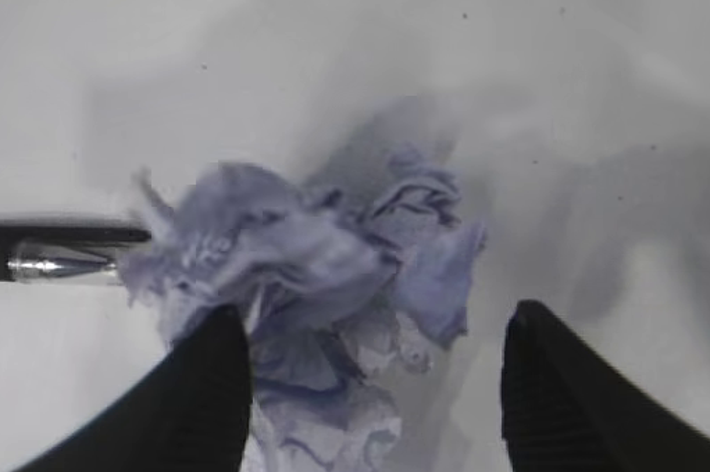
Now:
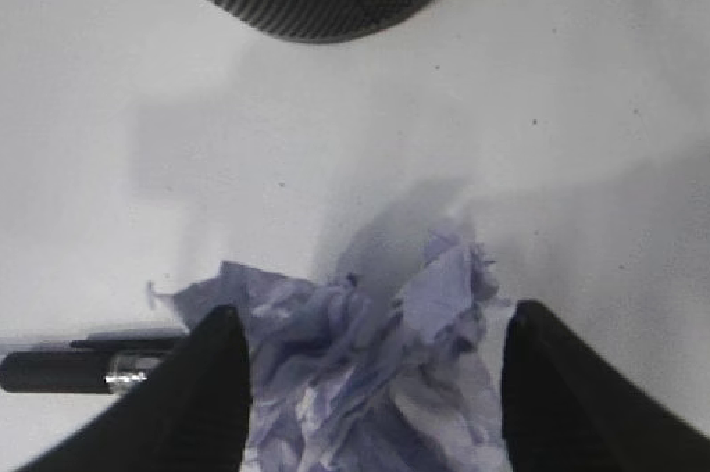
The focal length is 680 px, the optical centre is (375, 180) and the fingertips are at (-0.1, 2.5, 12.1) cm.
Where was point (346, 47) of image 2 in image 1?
out of view
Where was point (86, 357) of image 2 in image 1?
out of view
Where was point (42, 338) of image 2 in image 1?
out of view
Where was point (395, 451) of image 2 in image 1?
[322, 351]
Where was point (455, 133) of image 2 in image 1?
[397, 28]
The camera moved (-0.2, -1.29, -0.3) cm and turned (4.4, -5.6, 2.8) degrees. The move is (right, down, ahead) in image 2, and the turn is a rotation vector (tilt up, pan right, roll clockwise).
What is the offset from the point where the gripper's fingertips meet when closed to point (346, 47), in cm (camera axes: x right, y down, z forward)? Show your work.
Match in image 1: out of view, so can't triangulate
Depth by eye ~ 16.5 cm
Right of the camera = (x - centre x) * depth / focal length = (346 - 375) * 16.5 / 680 = -0.7 cm
Down from the camera = (y - centre y) * depth / focal length = (47 - 180) * 16.5 / 680 = -3.2 cm
Offset = (right, down, depth) - fingertips = (-0.7, -3.2, 16.5) - (-0.1, 2.5, 12.1) = (-0.6, -5.7, 4.4) cm
If I closed now, would that point be between the fingertips? no
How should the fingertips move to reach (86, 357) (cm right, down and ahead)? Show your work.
Match in image 1: out of view, so can't triangulate
Depth by eye ~ 17.4 cm
Right of the camera = (x - centre x) * depth / focal length = (86 - 375) * 17.4 / 680 = -7.4 cm
Down from the camera = (y - centre y) * depth / focal length = (357 - 180) * 17.4 / 680 = 4.5 cm
Offset = (right, down, depth) - fingertips = (-7.4, 4.5, 17.4) - (-0.1, 2.5, 12.1) = (-7.3, 2.0, 5.3) cm
If I closed now, would that point be between the fingertips? no
